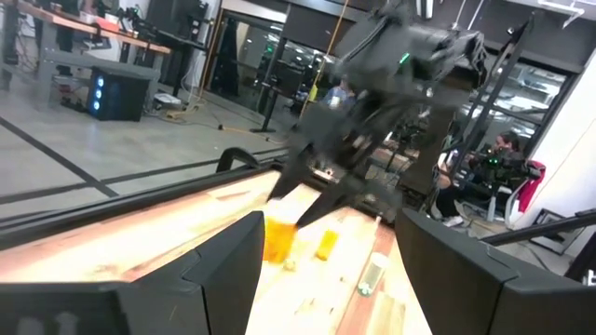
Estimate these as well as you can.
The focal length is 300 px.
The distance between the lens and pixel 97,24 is 2.35 metres.
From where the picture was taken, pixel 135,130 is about 2.73 metres away.
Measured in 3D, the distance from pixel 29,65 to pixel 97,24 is 0.87 metres.
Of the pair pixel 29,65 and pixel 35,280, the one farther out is pixel 29,65.
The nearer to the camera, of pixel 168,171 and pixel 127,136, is pixel 168,171.
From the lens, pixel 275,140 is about 3.85 metres away.
